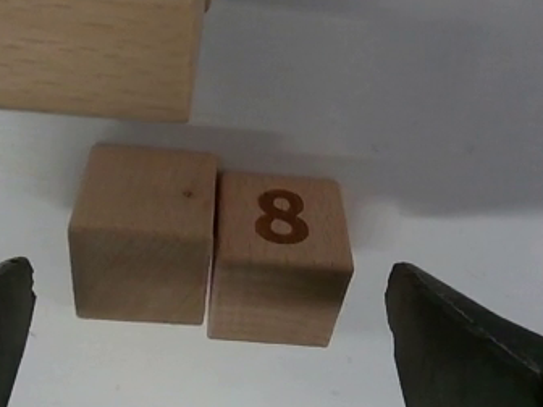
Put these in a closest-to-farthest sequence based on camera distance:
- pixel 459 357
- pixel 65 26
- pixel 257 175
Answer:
pixel 65 26 → pixel 459 357 → pixel 257 175

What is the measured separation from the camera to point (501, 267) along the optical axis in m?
0.184

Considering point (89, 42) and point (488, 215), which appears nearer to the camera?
point (89, 42)

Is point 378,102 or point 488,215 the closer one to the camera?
point 378,102

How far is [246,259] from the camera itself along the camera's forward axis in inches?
5.36

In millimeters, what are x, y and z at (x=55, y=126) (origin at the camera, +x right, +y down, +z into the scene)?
(-51, -18, 147)

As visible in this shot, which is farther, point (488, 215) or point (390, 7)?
point (488, 215)

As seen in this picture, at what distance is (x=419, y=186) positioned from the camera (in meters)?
0.162

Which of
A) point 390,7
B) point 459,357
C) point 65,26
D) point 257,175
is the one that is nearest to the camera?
point 65,26

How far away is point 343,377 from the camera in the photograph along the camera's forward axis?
21.9cm

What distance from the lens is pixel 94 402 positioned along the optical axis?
0.229m

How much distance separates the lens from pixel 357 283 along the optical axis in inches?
7.35

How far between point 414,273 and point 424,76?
0.043m

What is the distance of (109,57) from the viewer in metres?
0.069

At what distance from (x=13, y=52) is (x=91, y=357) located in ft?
0.526

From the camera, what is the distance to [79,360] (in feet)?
0.688

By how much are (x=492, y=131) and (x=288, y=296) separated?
0.061 metres

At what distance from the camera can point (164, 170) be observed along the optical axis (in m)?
0.146

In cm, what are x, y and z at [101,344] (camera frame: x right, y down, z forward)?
(-5.6, 4.6, 20.4)

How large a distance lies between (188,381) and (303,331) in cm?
8.1

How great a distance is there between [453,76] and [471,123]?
0.046 feet

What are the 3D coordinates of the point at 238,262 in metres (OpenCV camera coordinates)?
(-0.007, 0.013, 0.136)

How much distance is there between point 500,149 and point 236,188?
0.064 meters
